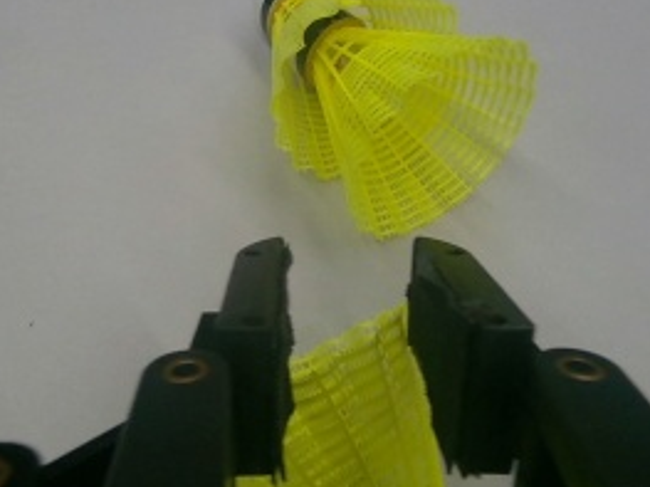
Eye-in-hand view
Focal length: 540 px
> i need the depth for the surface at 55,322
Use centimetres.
15.6
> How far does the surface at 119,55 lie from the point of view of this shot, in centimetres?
20.6
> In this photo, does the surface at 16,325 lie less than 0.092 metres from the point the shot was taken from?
No.
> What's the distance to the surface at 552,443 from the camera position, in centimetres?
6.2
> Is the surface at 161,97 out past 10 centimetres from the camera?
Yes.
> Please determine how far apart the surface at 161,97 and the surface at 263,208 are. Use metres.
0.062
